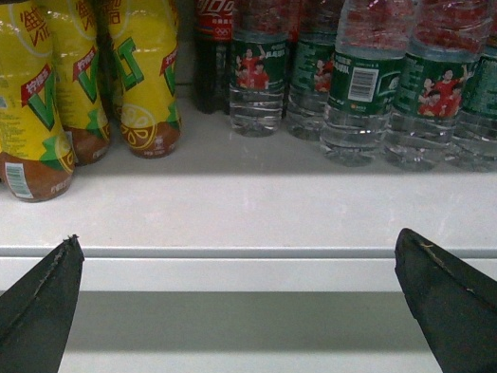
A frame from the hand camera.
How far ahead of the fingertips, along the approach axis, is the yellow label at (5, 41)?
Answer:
about 20.9 centimeters
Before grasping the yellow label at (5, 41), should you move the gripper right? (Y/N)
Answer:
N
